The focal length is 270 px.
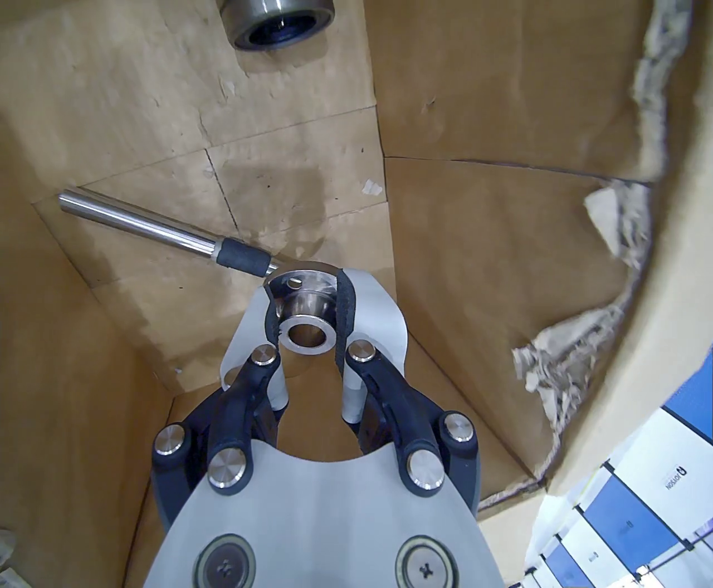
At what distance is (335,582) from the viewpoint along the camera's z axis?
0.208ft

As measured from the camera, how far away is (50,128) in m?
0.366

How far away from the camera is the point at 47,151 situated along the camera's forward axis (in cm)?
37.7
